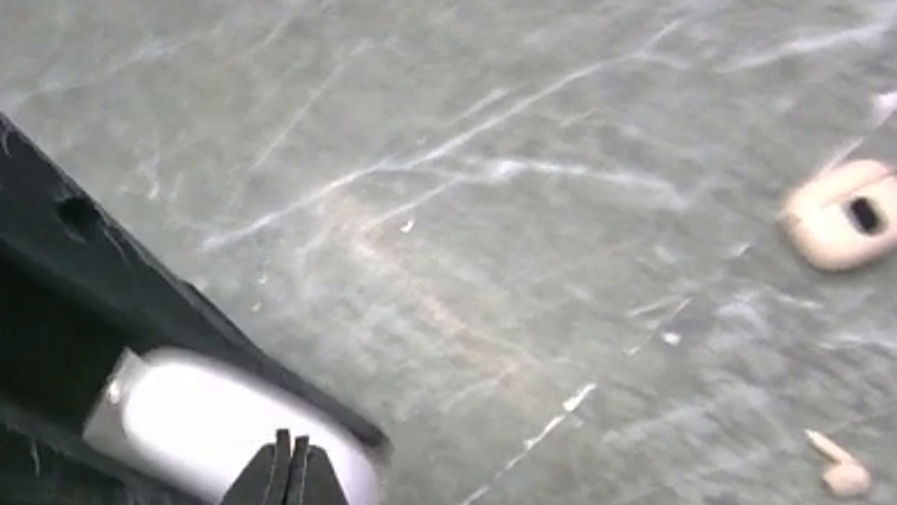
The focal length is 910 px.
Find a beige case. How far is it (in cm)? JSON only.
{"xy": [852, 213], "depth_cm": 41.0}
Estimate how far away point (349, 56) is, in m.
0.509
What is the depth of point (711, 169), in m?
0.453
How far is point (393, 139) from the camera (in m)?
0.491
